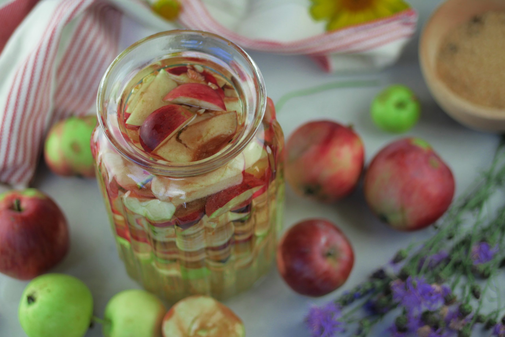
The distance from the camera to point (136, 55) comes out to 50.2 centimetres.
Measured from the camera, the glass jar near (192, 195) is 48.0 centimetres away.
The depth of the apple slice in jar near (198, 183) is 47.8 centimetres.
Comparing how far the whole apple near (408, 184) and the reddish apple slice near (196, 96) are from the camera, the nearer is the reddish apple slice.
The reddish apple slice near (196, 96) and the apple slice in jar near (198, 183) sit about 5.4 centimetres from each other.
